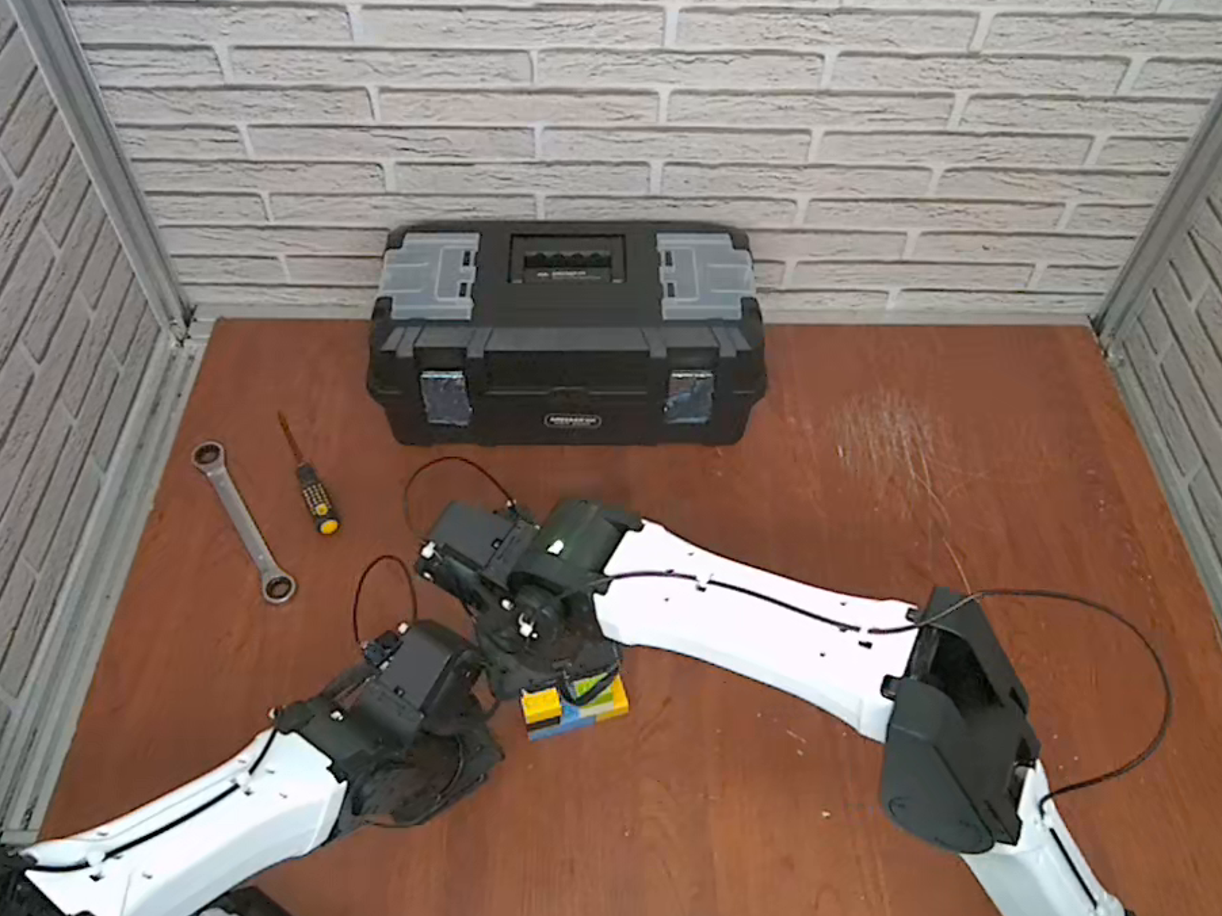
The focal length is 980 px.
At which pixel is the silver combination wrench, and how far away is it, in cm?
(275, 586), 98.6 cm
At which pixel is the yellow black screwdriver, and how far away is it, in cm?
(316, 499), 102.5 cm
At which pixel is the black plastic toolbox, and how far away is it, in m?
(484, 334), 0.970 m
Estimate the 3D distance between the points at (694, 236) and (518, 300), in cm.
20.6
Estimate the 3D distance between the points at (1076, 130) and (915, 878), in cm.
78.1
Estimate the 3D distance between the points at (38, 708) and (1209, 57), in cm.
133.6
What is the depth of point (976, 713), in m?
0.548
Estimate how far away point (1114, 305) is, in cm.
122.7
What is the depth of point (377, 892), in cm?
81.8
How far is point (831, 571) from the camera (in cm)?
100.5
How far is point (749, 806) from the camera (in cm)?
85.9
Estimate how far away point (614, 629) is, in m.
0.587
